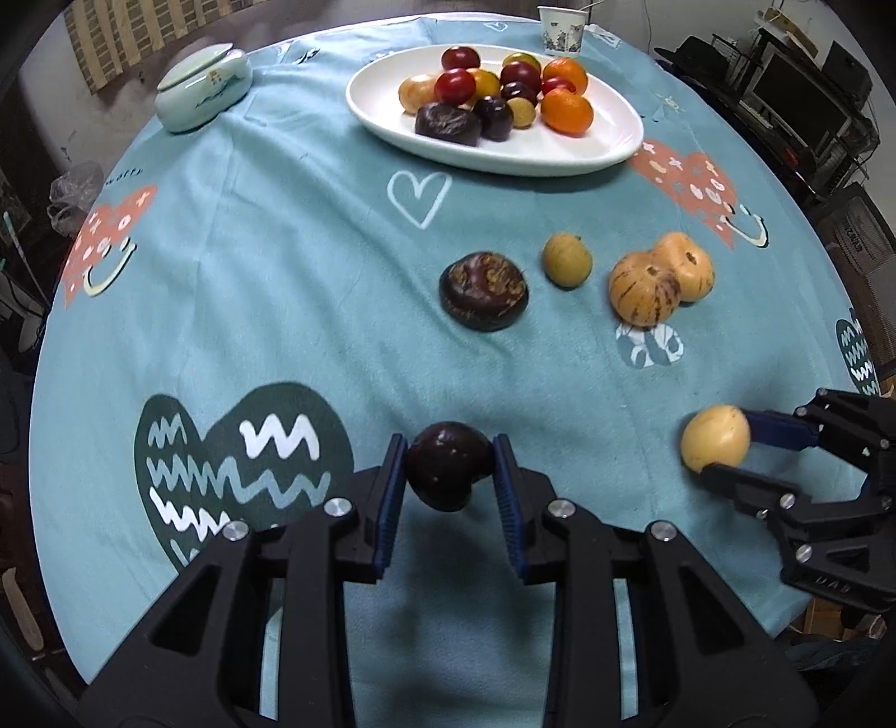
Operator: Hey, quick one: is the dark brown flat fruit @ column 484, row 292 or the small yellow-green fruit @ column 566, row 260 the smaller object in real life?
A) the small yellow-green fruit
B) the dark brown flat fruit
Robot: A
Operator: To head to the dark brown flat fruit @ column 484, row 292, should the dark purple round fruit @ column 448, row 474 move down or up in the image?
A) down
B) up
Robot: B
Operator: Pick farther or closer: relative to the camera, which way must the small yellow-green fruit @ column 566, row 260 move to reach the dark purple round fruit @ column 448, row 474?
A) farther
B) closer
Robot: B
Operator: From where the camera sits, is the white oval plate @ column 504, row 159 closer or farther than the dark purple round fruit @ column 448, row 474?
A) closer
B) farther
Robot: B
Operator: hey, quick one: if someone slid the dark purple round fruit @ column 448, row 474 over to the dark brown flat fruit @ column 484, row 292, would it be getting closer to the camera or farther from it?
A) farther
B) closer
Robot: A
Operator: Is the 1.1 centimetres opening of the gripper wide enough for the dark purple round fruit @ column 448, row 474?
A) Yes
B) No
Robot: B
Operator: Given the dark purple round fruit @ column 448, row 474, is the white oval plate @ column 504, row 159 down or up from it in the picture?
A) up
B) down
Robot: A
